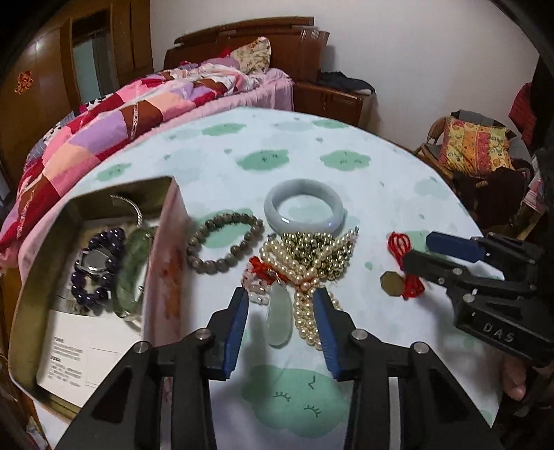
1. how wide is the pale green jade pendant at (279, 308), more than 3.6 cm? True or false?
false
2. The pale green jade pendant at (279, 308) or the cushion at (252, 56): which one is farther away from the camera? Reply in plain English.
The cushion is further away.
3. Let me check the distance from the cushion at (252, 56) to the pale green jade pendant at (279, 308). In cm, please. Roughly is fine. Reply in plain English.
Roughly 180 cm in a straight line.
